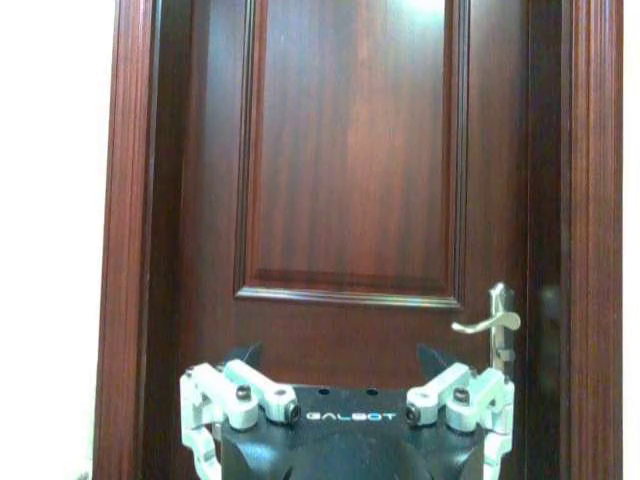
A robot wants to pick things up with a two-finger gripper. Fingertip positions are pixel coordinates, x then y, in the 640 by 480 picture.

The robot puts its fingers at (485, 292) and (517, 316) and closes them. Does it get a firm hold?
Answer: No

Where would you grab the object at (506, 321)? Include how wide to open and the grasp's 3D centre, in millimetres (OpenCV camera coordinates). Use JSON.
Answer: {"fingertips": [[479, 309], [480, 334]], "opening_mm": 34, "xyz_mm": [278, 102, 576]}

